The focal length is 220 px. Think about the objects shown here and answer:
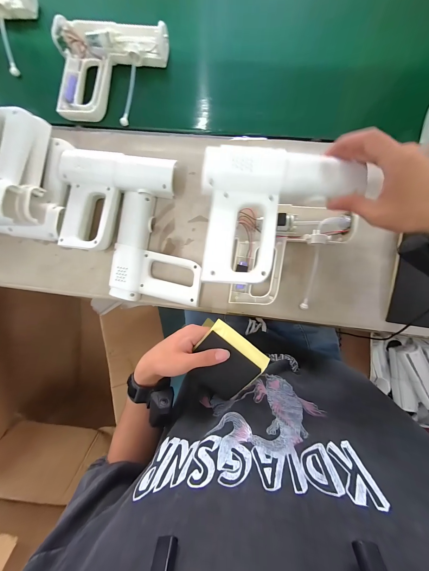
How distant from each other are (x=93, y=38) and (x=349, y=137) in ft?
1.740

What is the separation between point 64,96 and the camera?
43.6cm

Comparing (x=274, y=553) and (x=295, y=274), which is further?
(x=295, y=274)

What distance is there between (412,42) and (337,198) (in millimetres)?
847

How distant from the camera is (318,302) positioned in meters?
0.401

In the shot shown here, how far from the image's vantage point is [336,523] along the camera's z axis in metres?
0.171

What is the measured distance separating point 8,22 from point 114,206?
500 mm

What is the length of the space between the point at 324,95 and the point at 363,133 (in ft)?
3.128

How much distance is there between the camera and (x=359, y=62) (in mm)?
758

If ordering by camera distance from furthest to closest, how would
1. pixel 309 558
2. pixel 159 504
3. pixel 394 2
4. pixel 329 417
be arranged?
pixel 394 2
pixel 329 417
pixel 159 504
pixel 309 558

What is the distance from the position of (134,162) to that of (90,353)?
4.068 feet

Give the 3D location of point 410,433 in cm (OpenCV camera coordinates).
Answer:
(21.8, 16.5, 23.9)

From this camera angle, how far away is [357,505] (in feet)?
0.591

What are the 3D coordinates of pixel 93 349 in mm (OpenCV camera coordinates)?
(-725, 381, 1285)

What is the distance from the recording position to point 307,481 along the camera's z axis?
8.12 inches

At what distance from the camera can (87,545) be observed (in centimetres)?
20.0

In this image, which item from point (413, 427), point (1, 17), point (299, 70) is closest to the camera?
point (413, 427)

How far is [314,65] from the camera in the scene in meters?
0.847

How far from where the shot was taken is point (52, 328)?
1111 mm

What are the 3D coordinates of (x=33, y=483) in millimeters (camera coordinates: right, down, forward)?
(-603, 662, 719)

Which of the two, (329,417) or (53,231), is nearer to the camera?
(329,417)

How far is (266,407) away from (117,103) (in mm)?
653

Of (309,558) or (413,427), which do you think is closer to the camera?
(309,558)
